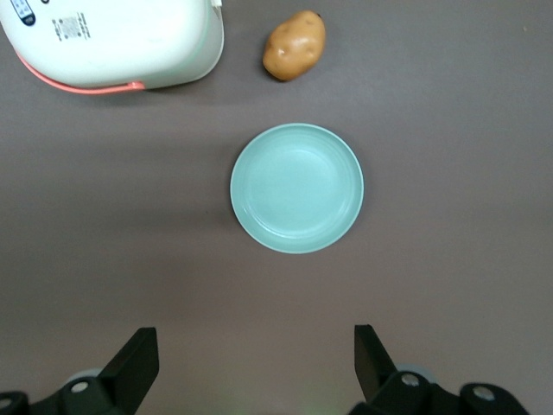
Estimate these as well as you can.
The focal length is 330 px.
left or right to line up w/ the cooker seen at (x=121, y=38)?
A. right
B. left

B. left

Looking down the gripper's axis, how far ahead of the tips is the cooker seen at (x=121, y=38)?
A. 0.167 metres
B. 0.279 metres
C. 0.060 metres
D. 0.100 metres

A. 0.167 metres

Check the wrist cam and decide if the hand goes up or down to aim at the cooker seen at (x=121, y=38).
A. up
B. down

A. up

